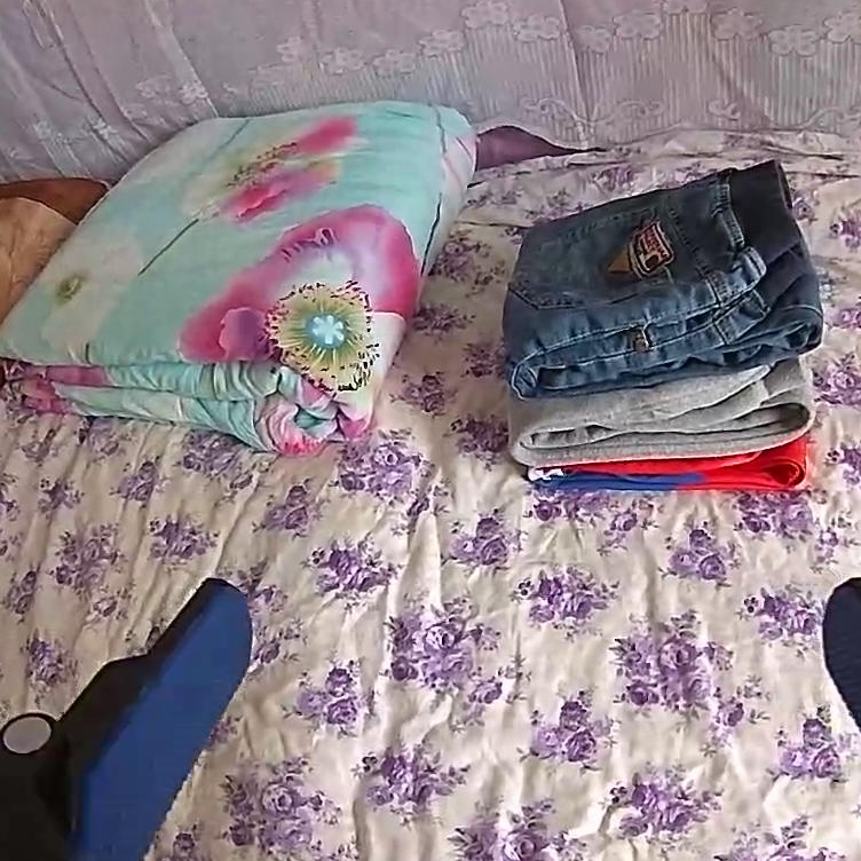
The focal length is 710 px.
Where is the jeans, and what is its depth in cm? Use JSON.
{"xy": [696, 278], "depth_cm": 46.4}
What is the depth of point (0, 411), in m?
0.583
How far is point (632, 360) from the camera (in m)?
0.479
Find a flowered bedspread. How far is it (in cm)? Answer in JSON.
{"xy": [537, 826], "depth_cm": 36.4}
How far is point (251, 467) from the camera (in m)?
0.550
